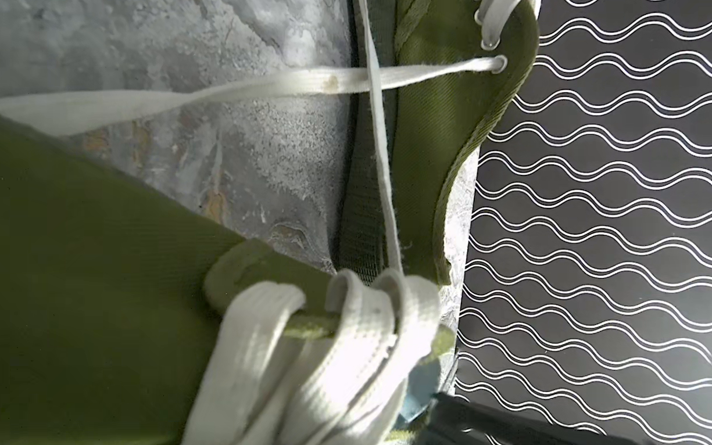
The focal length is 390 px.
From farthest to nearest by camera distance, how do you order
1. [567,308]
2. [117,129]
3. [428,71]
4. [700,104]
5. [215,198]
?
[567,308] > [700,104] > [428,71] > [215,198] > [117,129]

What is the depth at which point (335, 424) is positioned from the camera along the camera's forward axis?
8.1 cm

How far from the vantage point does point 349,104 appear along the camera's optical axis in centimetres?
22.3

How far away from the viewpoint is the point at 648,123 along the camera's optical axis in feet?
1.652

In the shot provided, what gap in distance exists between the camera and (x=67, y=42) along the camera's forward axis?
10.1cm

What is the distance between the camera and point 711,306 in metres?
0.501

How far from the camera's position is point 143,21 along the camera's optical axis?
0.116 m

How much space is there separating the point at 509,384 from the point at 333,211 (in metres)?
0.562

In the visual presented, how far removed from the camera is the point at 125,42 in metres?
0.113

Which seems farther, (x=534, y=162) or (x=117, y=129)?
(x=534, y=162)

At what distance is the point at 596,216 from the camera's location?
1.784 ft

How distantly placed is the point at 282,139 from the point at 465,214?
0.402 meters

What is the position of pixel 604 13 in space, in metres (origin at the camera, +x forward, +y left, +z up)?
(0.512, -0.314, 0.244)

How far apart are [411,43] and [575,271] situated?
1.631 ft

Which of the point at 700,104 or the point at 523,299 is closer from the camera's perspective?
the point at 700,104

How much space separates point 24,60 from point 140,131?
3.0 cm

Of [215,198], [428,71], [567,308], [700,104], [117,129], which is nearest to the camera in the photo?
[117,129]

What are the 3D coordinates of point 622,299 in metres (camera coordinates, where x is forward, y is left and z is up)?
(0.544, -0.375, -0.103)

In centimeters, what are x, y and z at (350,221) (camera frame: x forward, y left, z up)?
(22.6, 0.3, 0.0)

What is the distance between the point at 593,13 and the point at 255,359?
0.609m

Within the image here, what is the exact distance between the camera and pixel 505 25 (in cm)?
17.9

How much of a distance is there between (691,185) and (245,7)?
57.5cm
